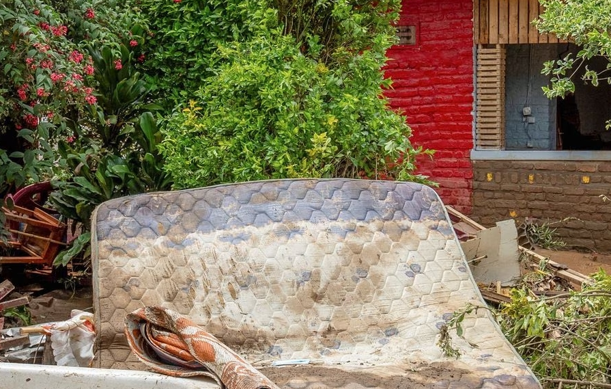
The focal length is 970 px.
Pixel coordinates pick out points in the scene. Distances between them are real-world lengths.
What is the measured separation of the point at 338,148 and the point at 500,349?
8.32 feet

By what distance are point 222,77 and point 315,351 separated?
94.6 inches

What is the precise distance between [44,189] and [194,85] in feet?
5.99

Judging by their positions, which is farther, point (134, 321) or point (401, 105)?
point (401, 105)

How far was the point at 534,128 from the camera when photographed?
484 inches

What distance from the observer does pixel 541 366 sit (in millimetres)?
6057

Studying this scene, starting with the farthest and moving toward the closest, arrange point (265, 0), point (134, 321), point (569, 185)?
point (569, 185) → point (265, 0) → point (134, 321)

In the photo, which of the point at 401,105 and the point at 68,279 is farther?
the point at 401,105

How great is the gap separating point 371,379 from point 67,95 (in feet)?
9.92

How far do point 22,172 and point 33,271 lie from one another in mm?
1573

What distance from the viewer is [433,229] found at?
6.61 m

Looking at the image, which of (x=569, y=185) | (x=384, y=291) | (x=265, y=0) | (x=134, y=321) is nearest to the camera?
(x=134, y=321)

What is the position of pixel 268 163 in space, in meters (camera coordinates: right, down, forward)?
(-0.28, -0.23, 7.29)

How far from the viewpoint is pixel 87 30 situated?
744 cm

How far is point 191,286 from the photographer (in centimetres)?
608

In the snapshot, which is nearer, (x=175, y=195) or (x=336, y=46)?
(x=175, y=195)

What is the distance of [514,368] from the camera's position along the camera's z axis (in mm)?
5341

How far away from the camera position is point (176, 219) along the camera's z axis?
633 cm

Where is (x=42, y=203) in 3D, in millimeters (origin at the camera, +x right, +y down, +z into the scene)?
(-2452, 85, 9015)

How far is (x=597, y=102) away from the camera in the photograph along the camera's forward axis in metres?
13.3

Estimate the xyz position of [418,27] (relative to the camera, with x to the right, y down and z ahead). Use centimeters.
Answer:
(141, -209, 1226)

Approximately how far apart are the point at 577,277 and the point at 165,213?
10.9 feet

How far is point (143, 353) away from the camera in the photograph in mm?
5077
